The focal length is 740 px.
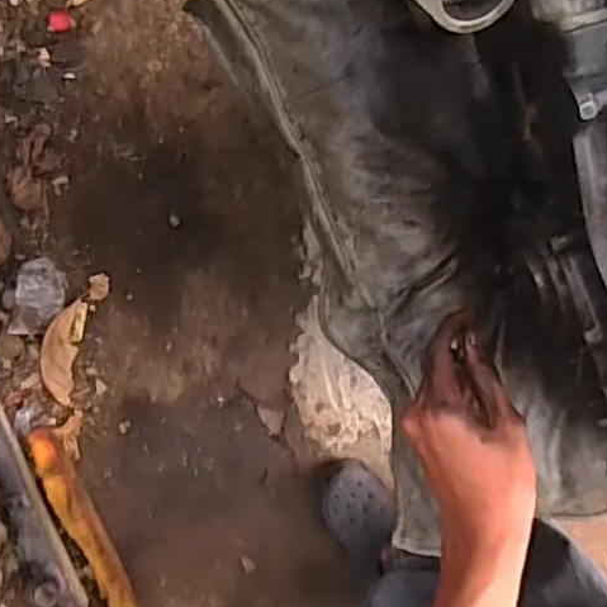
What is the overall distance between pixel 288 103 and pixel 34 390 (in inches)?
28.01

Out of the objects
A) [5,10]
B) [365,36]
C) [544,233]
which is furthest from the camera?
[5,10]

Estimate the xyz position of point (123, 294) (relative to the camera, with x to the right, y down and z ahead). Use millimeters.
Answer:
(-275, -14, 1106)

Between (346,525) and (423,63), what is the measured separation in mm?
734

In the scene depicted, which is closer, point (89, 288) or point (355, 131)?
point (355, 131)

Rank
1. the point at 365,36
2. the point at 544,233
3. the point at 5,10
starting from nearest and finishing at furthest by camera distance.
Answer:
the point at 544,233 → the point at 365,36 → the point at 5,10

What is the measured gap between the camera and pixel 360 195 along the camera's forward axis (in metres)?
0.56

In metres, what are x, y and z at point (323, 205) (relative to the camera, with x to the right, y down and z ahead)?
(0.015, -0.078, 0.583)

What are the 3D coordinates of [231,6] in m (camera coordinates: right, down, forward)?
(-0.057, -0.237, 0.564)

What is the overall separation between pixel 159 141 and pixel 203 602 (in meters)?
0.69

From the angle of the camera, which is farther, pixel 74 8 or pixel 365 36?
pixel 74 8

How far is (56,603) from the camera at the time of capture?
40.98 inches

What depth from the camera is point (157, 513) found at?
1118mm

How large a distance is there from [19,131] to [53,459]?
492 millimetres

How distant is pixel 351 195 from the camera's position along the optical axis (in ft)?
1.87

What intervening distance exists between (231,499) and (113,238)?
1.406ft

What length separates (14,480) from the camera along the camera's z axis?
1.03m

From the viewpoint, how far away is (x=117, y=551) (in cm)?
109.5

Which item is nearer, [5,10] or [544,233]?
[544,233]

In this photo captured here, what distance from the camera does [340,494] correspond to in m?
1.09

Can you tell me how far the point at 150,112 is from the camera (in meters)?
1.09

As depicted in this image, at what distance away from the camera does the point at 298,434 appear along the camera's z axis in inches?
44.34

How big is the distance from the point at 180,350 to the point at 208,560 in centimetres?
31.2
